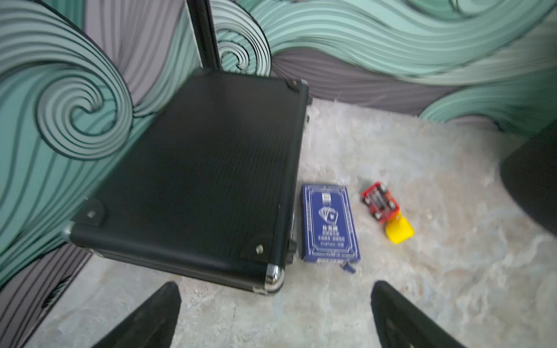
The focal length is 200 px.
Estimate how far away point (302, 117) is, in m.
0.28
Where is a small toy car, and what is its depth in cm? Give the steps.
Location: (378, 197)
Endpoints: (370, 209), (391, 195)
Size in the image = √((391 − 370)² + (209 − 195)²) = 25 px
True size ≈ 3.0 cm
Depth = focal length × true size / size in the image = 200 × 3.0 / 25 = 24.0 cm
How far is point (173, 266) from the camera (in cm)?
17.4
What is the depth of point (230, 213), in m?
0.20
